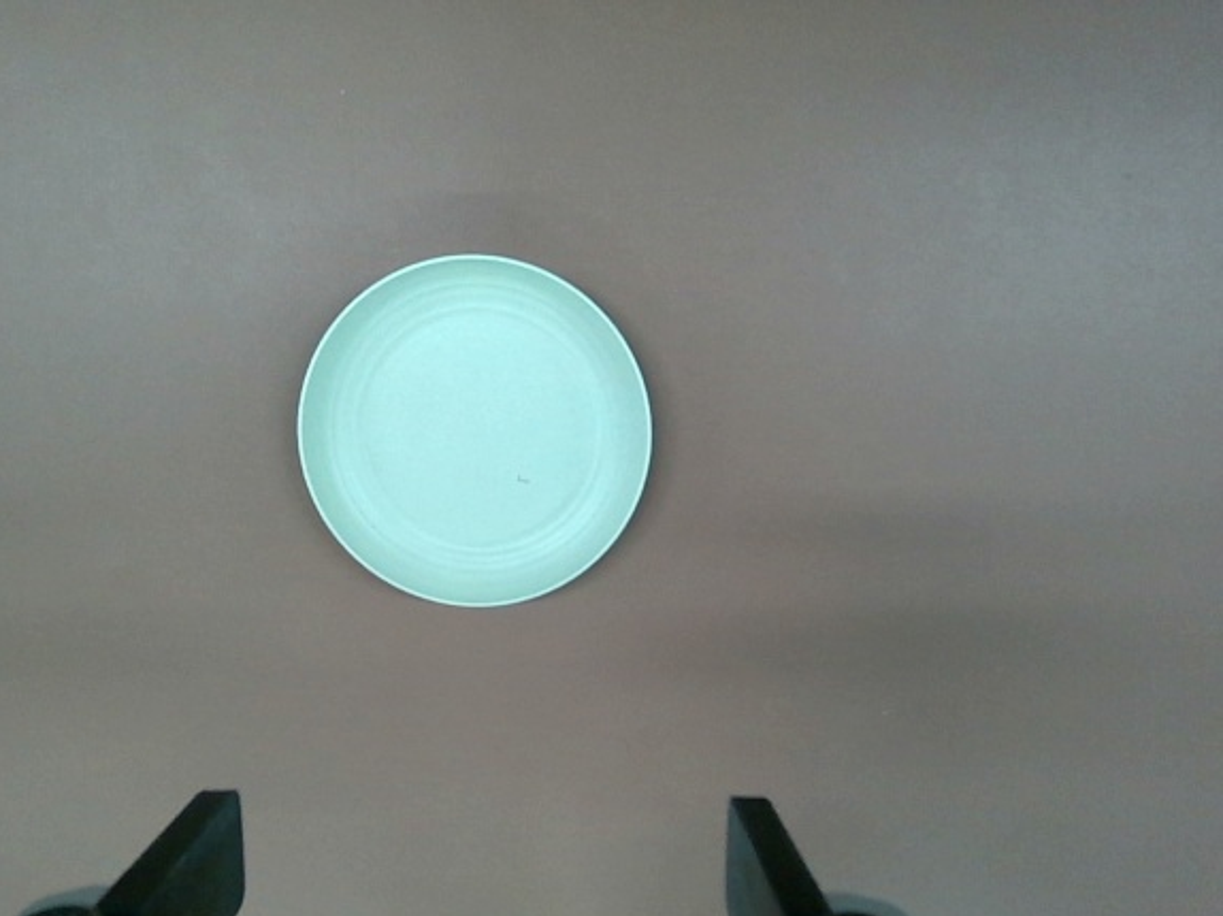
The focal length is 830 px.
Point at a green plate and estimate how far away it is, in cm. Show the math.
Position in the image: (478, 405)
Edge pixels: (299, 431), (650, 431)
Apparent span = 650 − 299 = 351 px
Physical span ≈ 22.7 cm
Depth = focal length × physical span / apparent span = 830 × 22.7 / 351 = 53.7 cm
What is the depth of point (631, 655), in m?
0.58
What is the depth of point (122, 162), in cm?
51.3
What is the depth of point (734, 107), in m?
0.50
